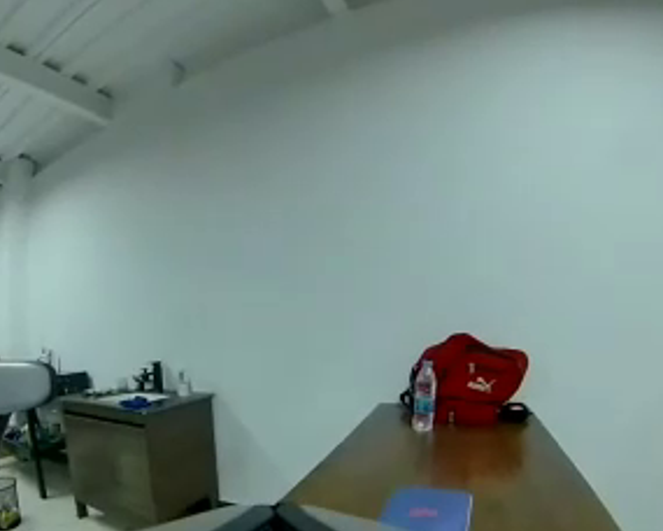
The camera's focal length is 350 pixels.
Between the notebook seen at x=424, y=511 and the table seen at x=471, y=450, the object deeper in the scene is the table.
The z-distance from the camera to point x=450, y=515 is 1.6 ft.
The camera is separated from point x=184, y=89 by 6.9 ft.
The difference in camera distance, point x=212, y=464 minus point x=475, y=439, is 2.4 ft.
